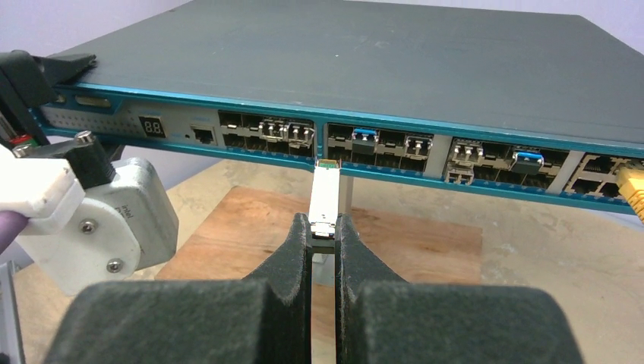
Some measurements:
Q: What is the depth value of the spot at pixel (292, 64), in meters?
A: approximately 0.229 meters
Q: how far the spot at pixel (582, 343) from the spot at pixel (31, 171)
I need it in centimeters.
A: approximately 48.4 centimeters
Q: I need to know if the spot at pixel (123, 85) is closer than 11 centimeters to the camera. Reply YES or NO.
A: NO
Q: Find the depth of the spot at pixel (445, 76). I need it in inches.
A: approximately 8.5 inches
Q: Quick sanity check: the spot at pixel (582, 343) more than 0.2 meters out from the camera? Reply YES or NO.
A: YES
